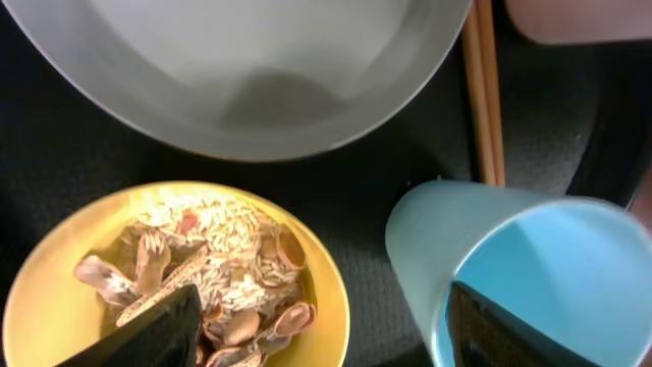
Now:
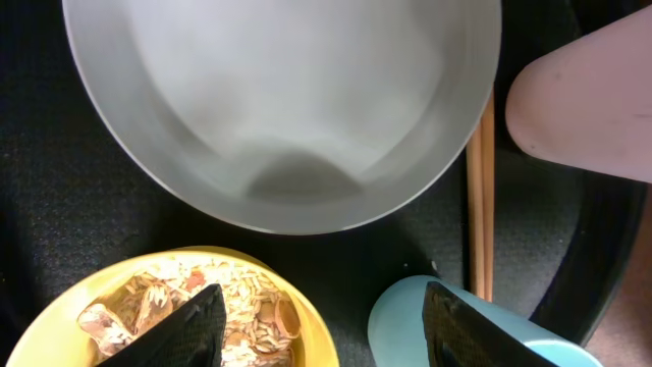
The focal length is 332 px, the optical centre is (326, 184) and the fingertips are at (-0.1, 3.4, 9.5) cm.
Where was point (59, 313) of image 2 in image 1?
[49, 265]
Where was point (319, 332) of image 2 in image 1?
[324, 261]
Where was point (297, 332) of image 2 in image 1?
[303, 263]
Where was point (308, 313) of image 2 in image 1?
[311, 243]
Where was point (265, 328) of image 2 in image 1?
[269, 263]
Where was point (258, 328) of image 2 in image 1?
[262, 264]
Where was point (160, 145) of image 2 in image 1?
[119, 81]
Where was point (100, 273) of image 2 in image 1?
[78, 219]
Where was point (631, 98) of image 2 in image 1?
out of view
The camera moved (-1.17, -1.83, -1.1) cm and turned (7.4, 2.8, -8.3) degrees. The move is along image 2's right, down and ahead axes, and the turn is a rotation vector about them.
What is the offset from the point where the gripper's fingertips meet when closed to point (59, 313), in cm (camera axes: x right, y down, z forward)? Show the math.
Same point in image 1: (49, 265)
Lens distortion: small
Corrected for the turn = (49, 265) rotated by (-7.4, -2.8, 8.3) degrees = (-3, 271)
Disparity in x = -3 - 59 = -62 px
Pixels from centre = -3 - 326 = -329 px
Depth = (focal length × move right - pixels from centre × move ahead) / disparity = (332 × (-1.17) - (-329) × (-1.1)) / (-62) = (-388.44 - 361.9) / (-62) = -750.34 / (-62) = 12.1 cm
Right of the camera ≈ -9.9 cm
Down from the camera ≈ 4.8 cm
Offset = (right, down, depth) - fingertips = (-9.9, 4.8, 12.1) - (-0.1, 3.4, 9.5) = (-9.8, 1.4, 2.6) cm
Between the fingers? no
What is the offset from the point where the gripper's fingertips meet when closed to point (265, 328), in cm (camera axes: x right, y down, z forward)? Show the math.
Same point in image 1: (269, 263)
Lens distortion: small
Corrected for the turn = (269, 263) rotated by (-7.4, -2.8, 8.3) degrees = (235, 300)
Disparity in x = 235 - 265 = -30 px
Pixels from centre = 235 - 326 = -91 px
Depth = (focal length × move right - pixels from centre × move ahead) / disparity = (332 × (-1.17) - (-91) × (-1.1)) / (-30) = (-388.44 - 100.1) / (-30) = -488.54 / (-30) = 16.3 cm
Right of the camera = (x - centre x) × depth / focal length = (265 - 326) × 16.3 / 332 = -3.0 cm
Down from the camera = (y - centre y) × depth / focal length = (328 - 184) × 16.3 / 332 = 7.1 cm
Offset = (right, down, depth) - fingertips = (-3.0, 7.1, 16.3) - (-0.1, 3.4, 9.5) = (-2.9, 3.7, 6.8) cm
Between the fingers? no
